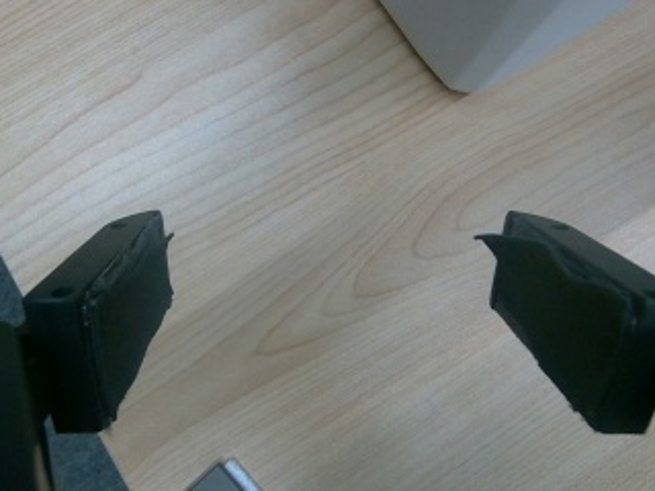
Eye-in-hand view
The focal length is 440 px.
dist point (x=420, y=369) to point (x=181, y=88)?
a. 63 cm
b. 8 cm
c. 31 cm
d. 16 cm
d
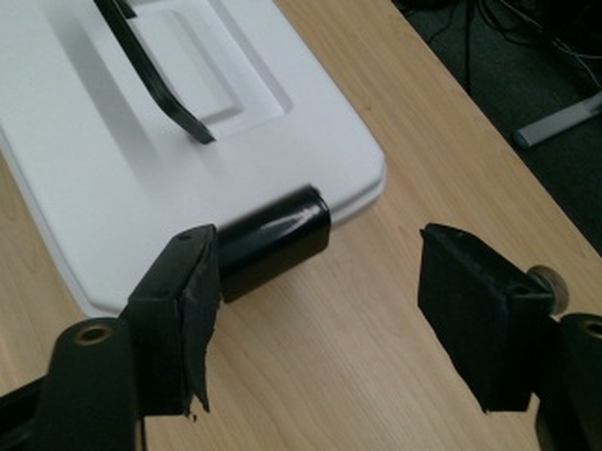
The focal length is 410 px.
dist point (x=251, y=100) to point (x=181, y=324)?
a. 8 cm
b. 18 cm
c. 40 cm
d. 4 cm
b
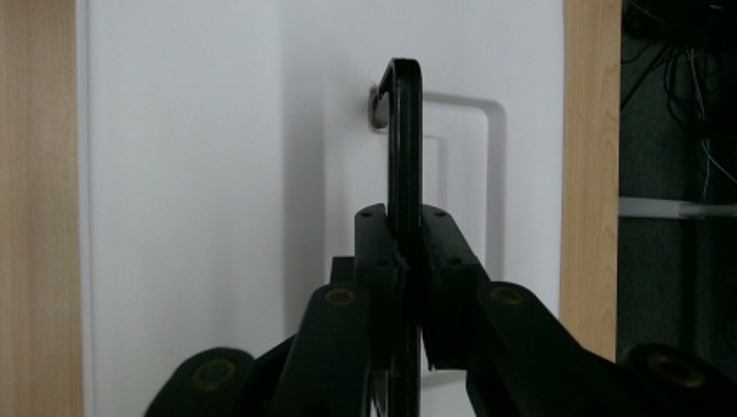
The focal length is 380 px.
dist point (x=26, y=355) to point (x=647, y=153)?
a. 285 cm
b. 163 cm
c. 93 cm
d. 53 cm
b
